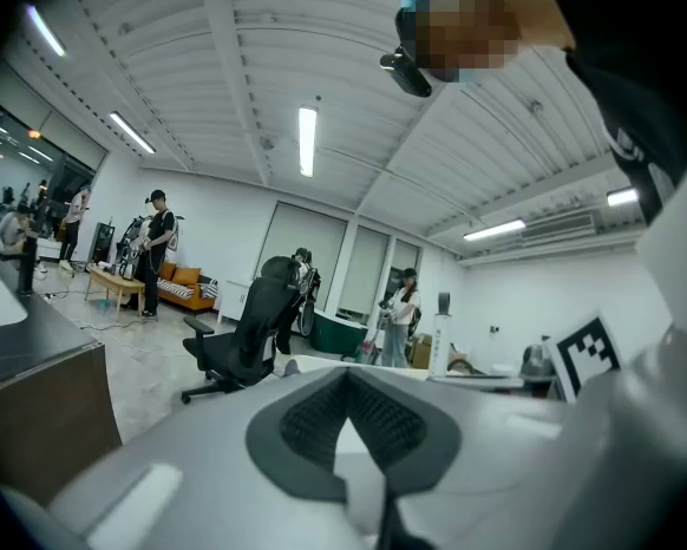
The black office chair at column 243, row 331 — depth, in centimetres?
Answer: 85.3
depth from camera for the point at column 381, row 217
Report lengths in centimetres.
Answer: 349.6
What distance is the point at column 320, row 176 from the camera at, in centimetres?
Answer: 276.8
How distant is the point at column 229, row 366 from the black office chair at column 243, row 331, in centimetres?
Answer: 21.1
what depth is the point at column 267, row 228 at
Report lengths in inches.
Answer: 126.0
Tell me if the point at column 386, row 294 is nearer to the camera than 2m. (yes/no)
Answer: no
